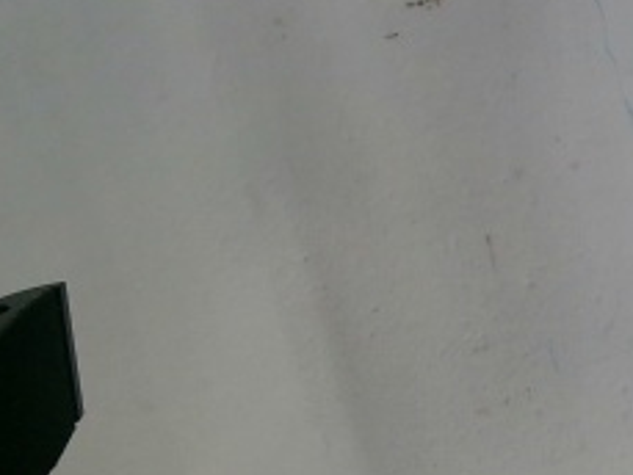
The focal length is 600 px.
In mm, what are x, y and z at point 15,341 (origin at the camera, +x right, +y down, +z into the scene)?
(-41, 14, 80)

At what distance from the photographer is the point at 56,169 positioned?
0.727 ft

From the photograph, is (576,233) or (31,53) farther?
(576,233)

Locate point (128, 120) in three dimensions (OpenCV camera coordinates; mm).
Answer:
(-69, -43, 221)

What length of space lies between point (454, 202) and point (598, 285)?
68 millimetres

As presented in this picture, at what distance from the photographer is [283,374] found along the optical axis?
0.239 m

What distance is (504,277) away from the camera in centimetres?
24.0

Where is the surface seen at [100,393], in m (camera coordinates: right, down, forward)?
(-0.086, 0.063, 0.234)

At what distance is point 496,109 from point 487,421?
0.125 m

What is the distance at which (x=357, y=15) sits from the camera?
0.222 metres

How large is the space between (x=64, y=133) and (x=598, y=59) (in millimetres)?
200

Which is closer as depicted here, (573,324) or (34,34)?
(34,34)

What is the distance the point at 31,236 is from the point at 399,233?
0.461 feet

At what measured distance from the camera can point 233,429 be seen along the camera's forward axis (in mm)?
240

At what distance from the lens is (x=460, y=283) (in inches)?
9.39

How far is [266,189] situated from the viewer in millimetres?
228

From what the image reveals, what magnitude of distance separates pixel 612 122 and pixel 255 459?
193 millimetres

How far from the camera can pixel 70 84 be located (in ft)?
0.715

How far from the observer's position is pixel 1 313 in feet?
0.274

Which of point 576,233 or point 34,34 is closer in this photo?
point 34,34

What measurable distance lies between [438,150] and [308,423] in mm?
120
